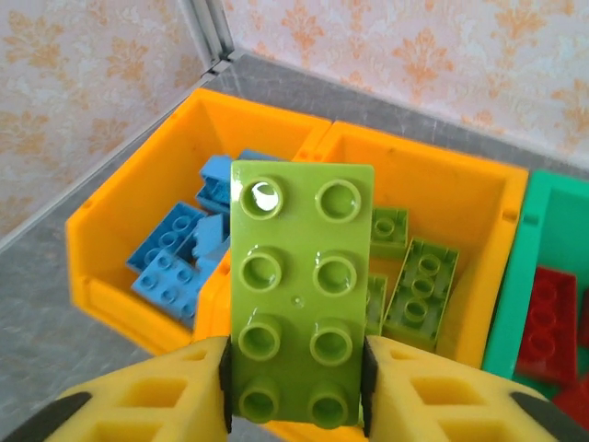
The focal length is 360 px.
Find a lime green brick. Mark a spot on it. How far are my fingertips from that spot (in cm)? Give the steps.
Where the fingertips would meet: at (299, 353), depth ≈ 9.3 cm
Lime green brick: at (301, 215), depth ≈ 8.2 cm
Ahead = object depth - fingertip depth = 8.2 - 9.3 = -1.1 cm
Right of the fingertips ≈ 0.0 cm
Down from the fingertips ≈ -3.6 cm
Distance = sqrt(ahead^2 + right^2 + down^2) = sqrt((-1.1)^2 + 0.0^2 + (-3.6)^2) = 3.8 cm
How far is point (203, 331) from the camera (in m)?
0.188
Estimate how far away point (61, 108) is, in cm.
38.9
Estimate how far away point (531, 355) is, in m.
0.194
